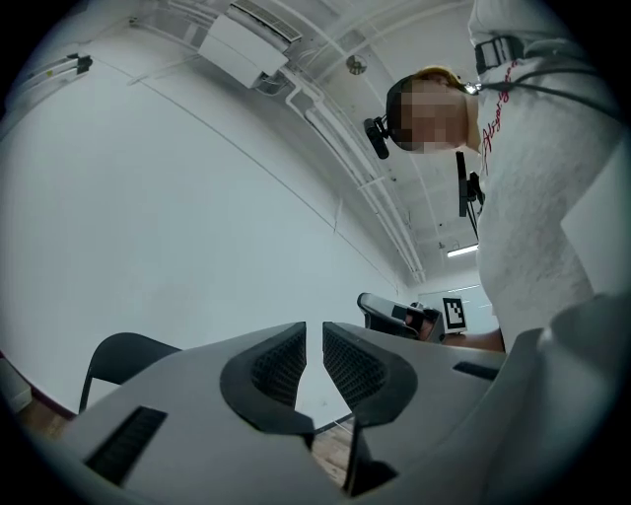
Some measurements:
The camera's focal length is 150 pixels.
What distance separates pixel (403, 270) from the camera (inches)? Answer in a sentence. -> The camera sees pixel (403, 270) at a depth of 153 in.
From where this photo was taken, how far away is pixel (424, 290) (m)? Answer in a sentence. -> Pixel (424, 290) appears at a camera distance of 3.72 m.
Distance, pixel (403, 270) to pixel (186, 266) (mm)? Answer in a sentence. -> In the real scene, pixel (403, 270) and pixel (186, 266) are separated by 4607 mm, point to point.
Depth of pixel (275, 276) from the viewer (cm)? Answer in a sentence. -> Relative to the camera, pixel (275, 276) sits at a depth of 104 cm.
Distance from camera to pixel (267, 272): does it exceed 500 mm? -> yes
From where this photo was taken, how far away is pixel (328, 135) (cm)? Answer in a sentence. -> Measured from the camera, pixel (328, 135) is 132 cm away.
